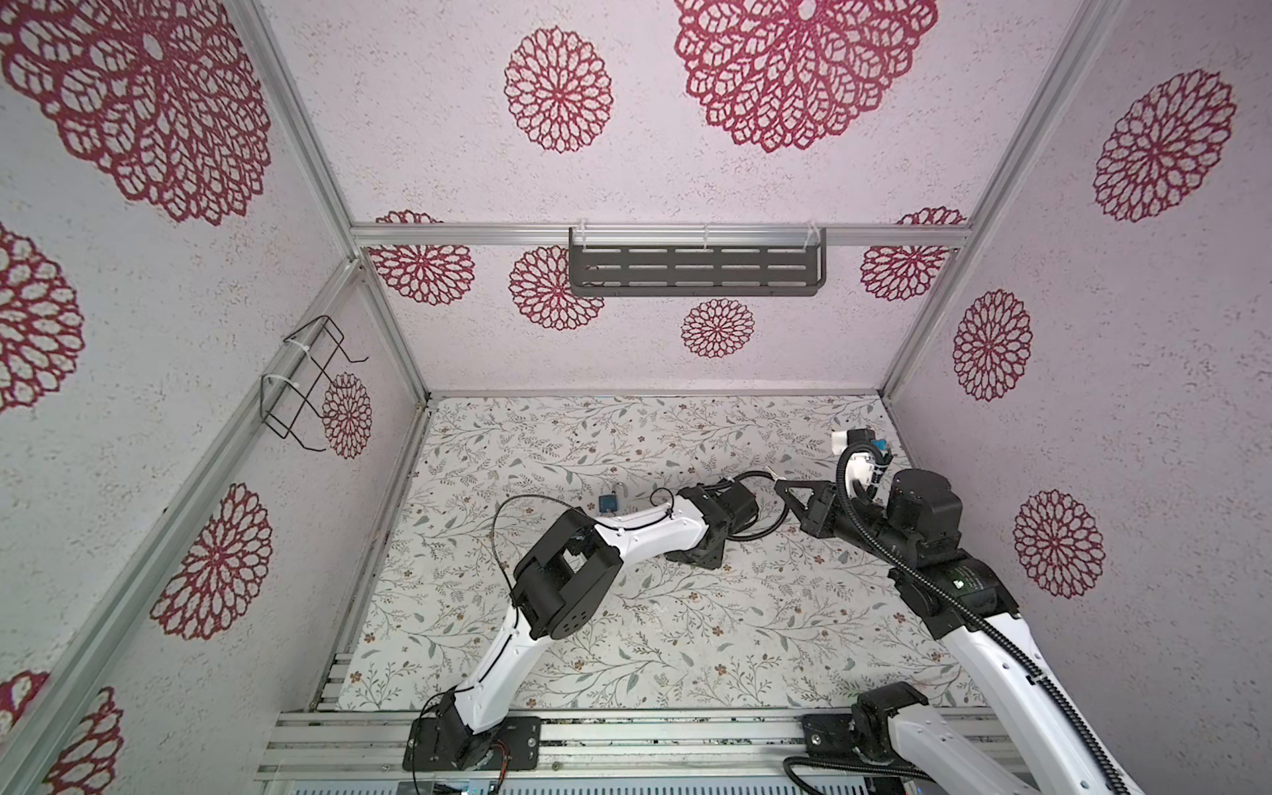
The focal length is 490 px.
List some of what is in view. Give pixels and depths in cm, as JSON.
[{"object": "aluminium base rail", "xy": [614, 746], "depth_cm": 76.6}]
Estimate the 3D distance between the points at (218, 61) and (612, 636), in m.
1.02
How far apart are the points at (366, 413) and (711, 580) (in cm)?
78.8
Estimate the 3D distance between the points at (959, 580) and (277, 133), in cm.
112.6
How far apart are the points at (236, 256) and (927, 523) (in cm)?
95.0
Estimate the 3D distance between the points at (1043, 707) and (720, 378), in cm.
93.0
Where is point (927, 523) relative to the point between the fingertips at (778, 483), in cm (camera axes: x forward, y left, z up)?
-19.4, -9.9, -2.5
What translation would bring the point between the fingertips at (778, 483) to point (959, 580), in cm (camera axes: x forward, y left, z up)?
-20.7, -12.3, -8.1
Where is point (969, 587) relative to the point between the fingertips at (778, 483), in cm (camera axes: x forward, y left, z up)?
-21.1, -13.1, -8.8
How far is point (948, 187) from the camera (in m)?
0.90
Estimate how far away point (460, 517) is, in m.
1.01
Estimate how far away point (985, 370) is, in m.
0.95
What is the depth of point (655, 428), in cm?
116.5
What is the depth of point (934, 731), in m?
0.60
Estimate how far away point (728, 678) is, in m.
0.82
